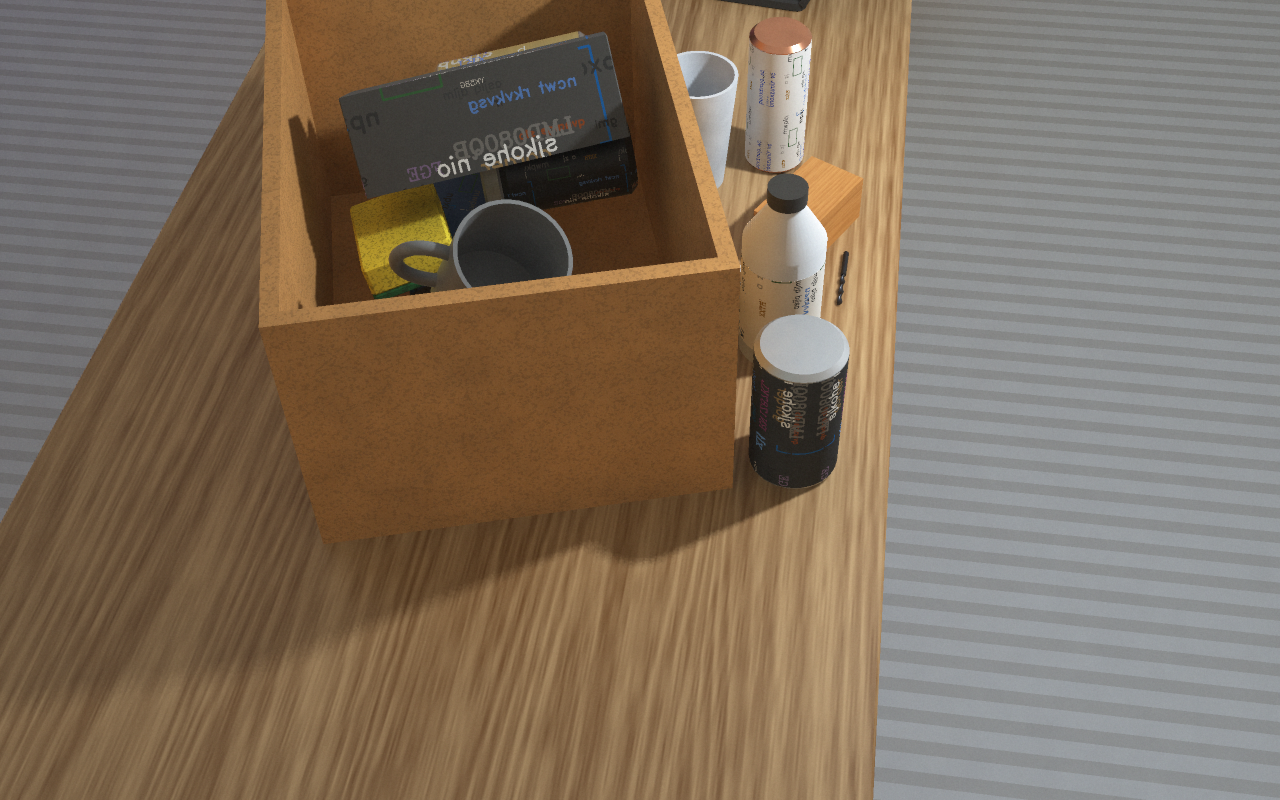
Query: What distance separates the spot at (401, 227) from the camera? Tell me briefly.
Result: Seen from the camera, the spot at (401, 227) lies at a depth of 113.2 centimeters.
Query: How far does the spot at (572, 238) lie from the point of view of this shot? Tell me briefly.
Result: Relative to the camera, the spot at (572, 238) sits at a depth of 128.3 centimeters.
Query: How distant is the bottle near (780, 260) from the spot at (348, 286)? Tell me briefly.
Result: A string stretched from the spot at (348, 286) to the bottle near (780, 260) would measure 38.1 centimeters.
